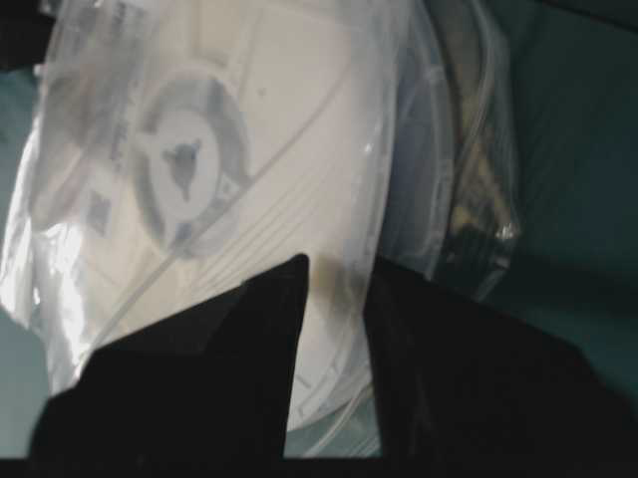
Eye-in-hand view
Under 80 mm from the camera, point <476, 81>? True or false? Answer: False.
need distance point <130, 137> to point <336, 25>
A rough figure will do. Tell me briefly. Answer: The distance is about 82 mm.
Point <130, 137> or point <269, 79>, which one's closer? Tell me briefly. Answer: The nearer one is point <269, 79>.
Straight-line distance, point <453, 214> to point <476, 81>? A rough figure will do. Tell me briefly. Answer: They're about 34 mm apart.
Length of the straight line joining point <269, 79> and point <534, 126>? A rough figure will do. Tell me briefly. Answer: They're about 76 mm apart.
